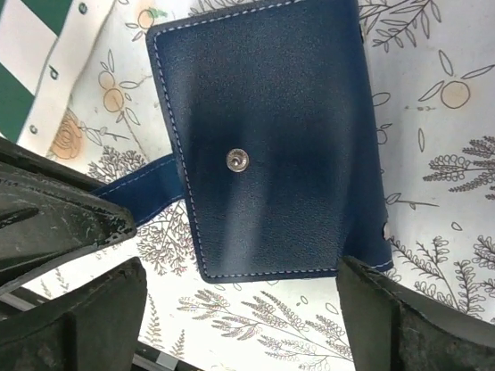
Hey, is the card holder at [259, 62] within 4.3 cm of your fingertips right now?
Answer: No
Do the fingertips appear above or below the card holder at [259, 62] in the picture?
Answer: Below
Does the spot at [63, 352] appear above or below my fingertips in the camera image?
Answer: Below
